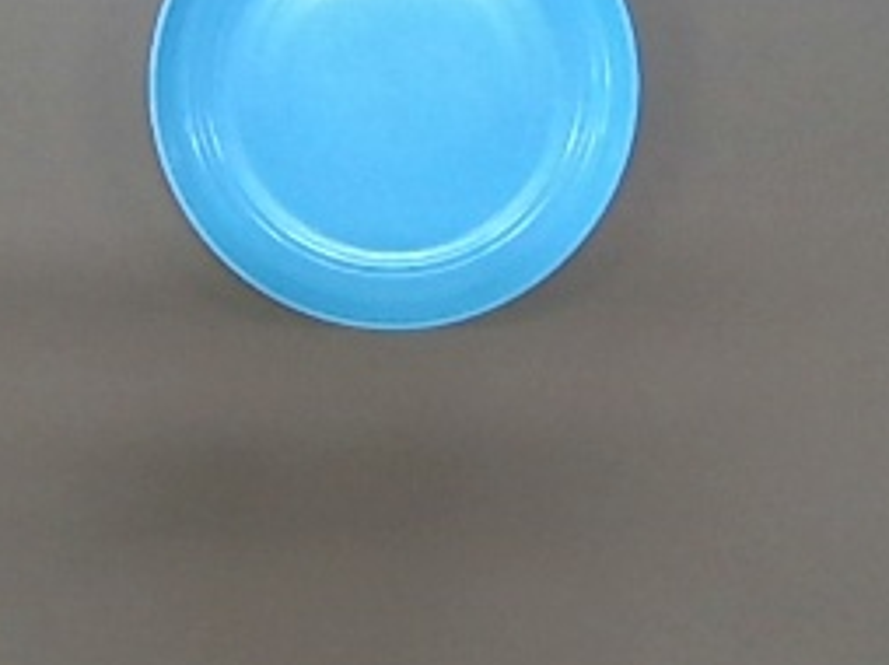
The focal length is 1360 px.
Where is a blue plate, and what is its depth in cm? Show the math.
Location: (397, 75)
Edges: (152, 84), (635, 84)
Size in pixels = 635 - 152 = 483 px
True size ≈ 19.6 cm
Depth = focal length · true size / size in pixels = 1360 · 19.6 / 483 = 55.2 cm
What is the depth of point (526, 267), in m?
0.565
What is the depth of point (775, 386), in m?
0.597
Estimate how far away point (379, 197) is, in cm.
57.3
